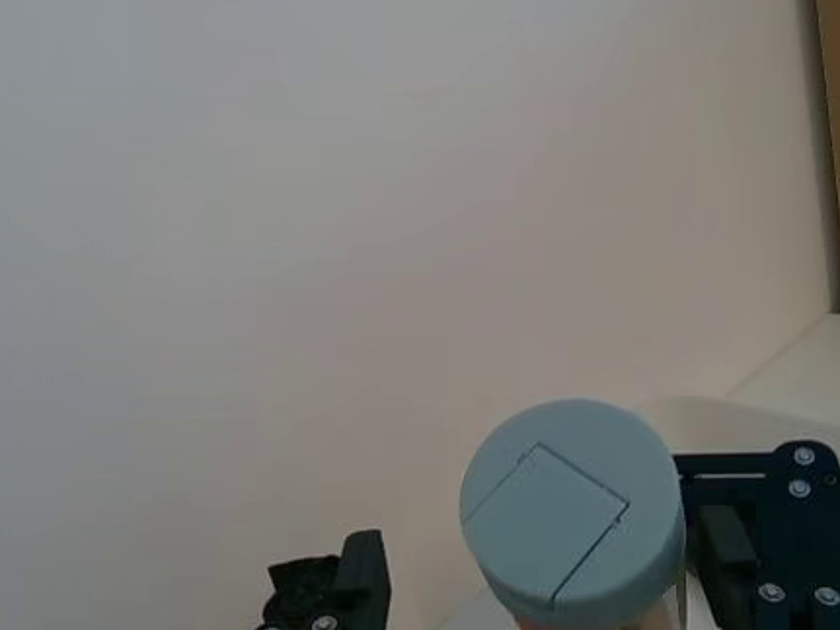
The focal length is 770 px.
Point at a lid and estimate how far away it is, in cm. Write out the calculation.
Location: (570, 508)
Edge pixels: (460, 517), (683, 517)
Apparent size = 683 - 460 = 223 px
Physical size ≈ 4.8 cm
Distance = focal length · physical size / apparent size = 770 · 4.8 / 223 = 16.6 cm
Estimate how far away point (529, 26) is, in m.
0.567
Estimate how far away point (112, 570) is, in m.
0.409
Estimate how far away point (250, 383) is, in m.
0.454
